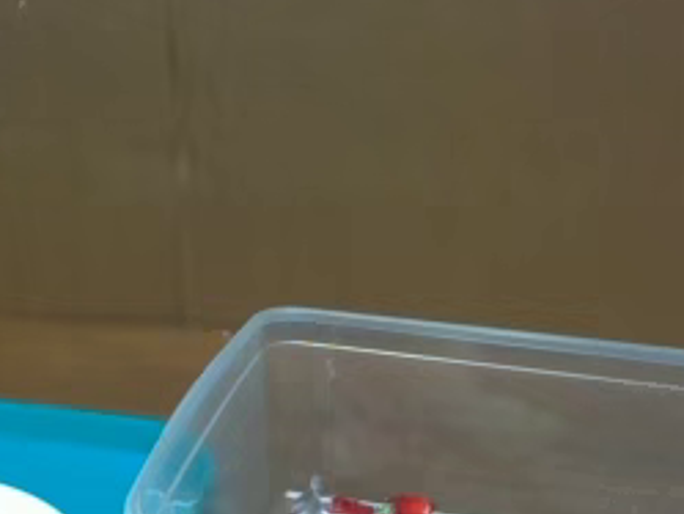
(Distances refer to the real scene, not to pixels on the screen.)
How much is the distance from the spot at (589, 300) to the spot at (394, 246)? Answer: 133 mm
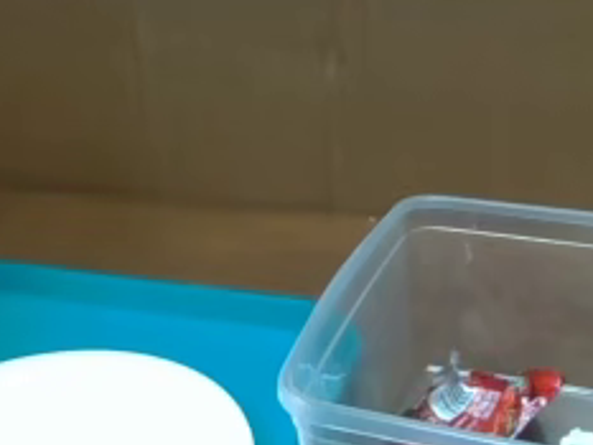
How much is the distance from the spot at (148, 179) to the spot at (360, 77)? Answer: 200 mm
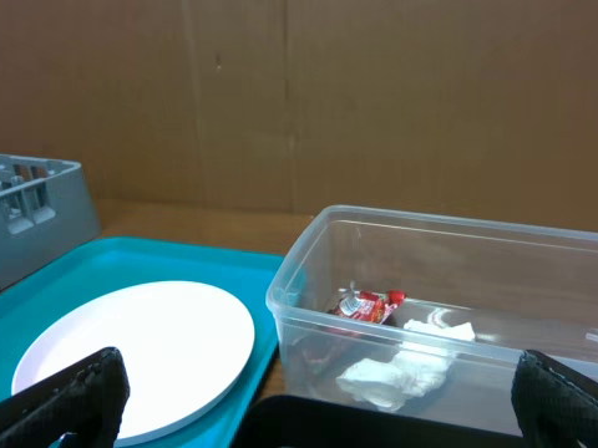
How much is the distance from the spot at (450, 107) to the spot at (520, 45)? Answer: 106 mm
